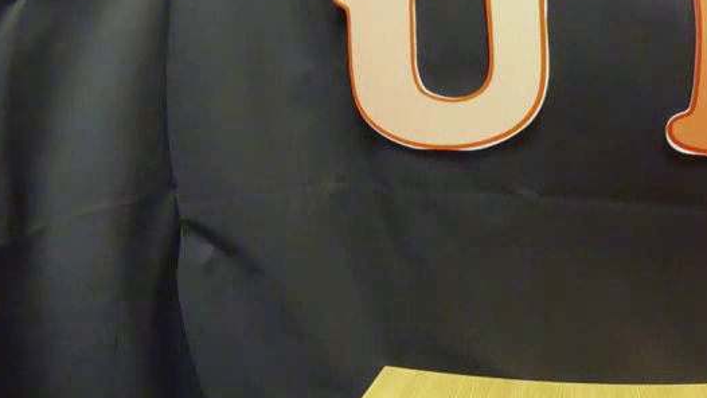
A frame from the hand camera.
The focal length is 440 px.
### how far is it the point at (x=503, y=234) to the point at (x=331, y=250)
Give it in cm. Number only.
27.5

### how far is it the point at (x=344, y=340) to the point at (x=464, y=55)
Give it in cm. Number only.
54.4

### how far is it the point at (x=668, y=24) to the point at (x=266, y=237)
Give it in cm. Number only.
65.6

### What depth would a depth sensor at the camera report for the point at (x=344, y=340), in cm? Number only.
70.5

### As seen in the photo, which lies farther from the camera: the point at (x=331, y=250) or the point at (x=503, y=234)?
point at (x=331, y=250)

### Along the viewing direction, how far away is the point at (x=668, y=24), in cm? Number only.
36.7

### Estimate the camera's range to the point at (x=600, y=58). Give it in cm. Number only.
42.9

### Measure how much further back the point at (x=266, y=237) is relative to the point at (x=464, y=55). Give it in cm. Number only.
15.3

